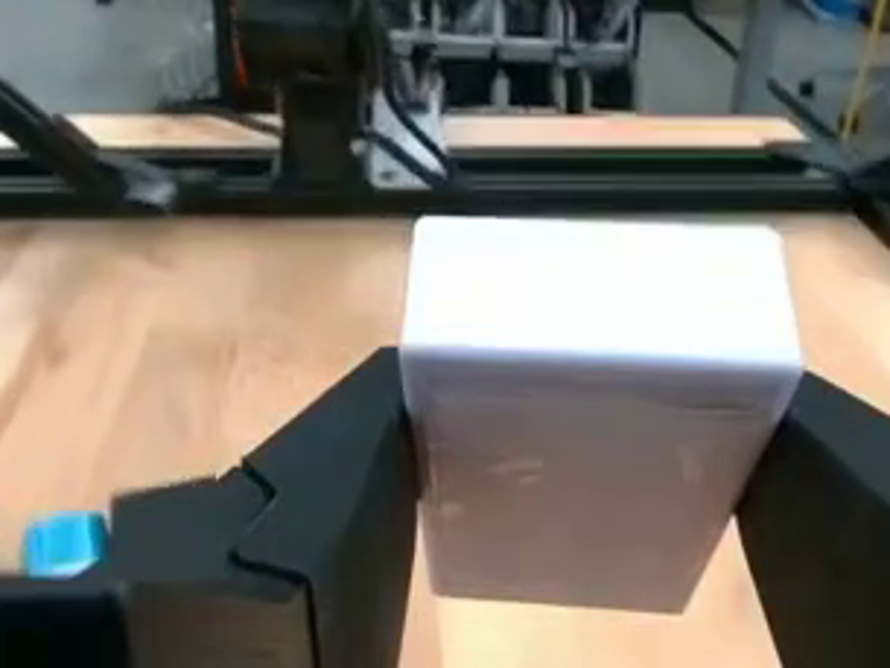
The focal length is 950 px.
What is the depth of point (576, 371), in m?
0.08
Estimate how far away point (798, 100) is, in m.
3.29
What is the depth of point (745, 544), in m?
0.10
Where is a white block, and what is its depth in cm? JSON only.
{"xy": [599, 334], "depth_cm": 8.0}
